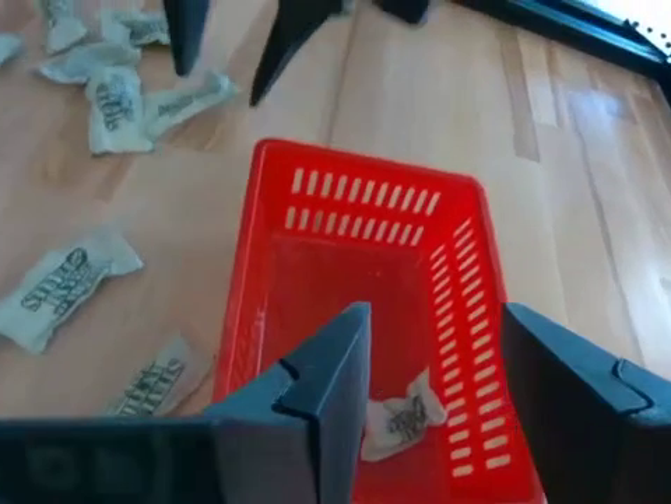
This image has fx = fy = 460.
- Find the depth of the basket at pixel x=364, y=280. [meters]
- Around 0.241 metres.
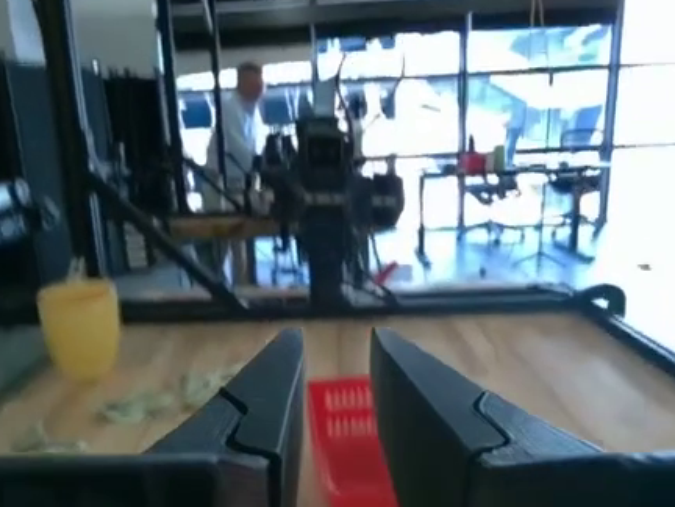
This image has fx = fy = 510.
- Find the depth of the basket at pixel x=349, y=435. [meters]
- Around 0.443 metres.
